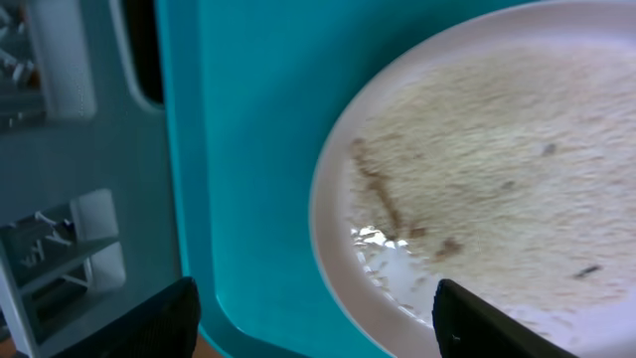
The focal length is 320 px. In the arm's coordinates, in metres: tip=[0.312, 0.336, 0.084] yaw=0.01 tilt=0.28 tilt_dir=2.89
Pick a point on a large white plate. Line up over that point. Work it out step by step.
Large white plate: at (586, 19)
Going straight down, the gripper lands at: (357, 193)
Error right in the picture ≈ 0.079 m
Error up in the picture ≈ 0.079 m
Picture right, in the arm's axes = (cos(yaw), sin(yaw)) = (cos(0.01), sin(0.01)) = (1.000, 0.010)
Picture up, in the arm's axes = (-sin(yaw), cos(yaw)) = (-0.010, 1.000)
Move = error right × picture right + error up × picture up = 0.079 × (1.000, 0.010) + 0.079 × (-0.010, 1.000) = (0.078, 0.080) m
Goal = tip + move = (0.312, 0.336) + (0.078, 0.080) = (0.390, 0.416) m
Length of the move = √(0.078² + 0.080²) = 0.112 m
Lined up before the move (within 0.02 m)? 0.112 ≥ 0.02, so no
